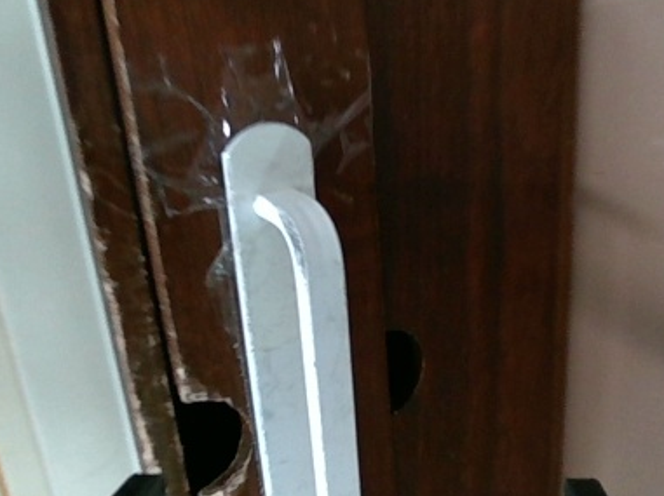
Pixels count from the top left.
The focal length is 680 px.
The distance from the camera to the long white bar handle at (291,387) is 250 millimeters.
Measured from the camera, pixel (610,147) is 299 millimeters away.
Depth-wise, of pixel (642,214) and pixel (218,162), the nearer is pixel (218,162).
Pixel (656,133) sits 276 millimeters from the camera.
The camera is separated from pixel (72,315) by 232 millimeters.
